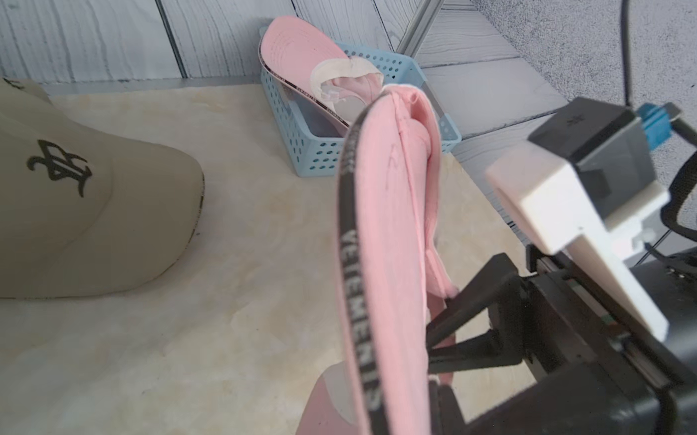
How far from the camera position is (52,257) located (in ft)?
1.063

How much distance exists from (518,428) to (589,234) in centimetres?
6.9

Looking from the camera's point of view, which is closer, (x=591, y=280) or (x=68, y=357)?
(x=591, y=280)

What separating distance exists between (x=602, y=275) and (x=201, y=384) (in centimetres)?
32.9

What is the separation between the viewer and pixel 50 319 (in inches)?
12.56

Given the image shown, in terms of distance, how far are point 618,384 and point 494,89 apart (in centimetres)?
60.0

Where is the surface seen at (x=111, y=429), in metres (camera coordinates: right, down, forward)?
(-0.173, 0.148, 0.296)

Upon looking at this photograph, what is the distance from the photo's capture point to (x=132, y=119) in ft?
1.439

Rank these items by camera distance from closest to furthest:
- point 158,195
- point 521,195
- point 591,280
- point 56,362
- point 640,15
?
point 521,195 → point 591,280 → point 56,362 → point 158,195 → point 640,15

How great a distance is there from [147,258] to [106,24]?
0.253 meters

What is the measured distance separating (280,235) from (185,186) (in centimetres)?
11.0

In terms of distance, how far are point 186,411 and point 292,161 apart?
0.283 m

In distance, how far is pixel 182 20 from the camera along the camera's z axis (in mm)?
445

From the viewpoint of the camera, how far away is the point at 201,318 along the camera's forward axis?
35.3 cm

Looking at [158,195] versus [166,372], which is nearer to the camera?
[166,372]

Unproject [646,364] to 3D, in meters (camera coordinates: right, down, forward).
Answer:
(0.108, 0.050, 0.105)

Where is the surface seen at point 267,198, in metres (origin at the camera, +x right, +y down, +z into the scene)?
(-0.096, -0.023, 0.447)

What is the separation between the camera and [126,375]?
12.40 inches

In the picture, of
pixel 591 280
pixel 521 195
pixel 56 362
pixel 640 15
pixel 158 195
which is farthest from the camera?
pixel 640 15

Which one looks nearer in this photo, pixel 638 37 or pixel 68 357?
pixel 68 357

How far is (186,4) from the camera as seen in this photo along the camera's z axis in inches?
17.09

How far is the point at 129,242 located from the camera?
0.345 meters

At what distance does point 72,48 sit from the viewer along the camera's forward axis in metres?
0.413
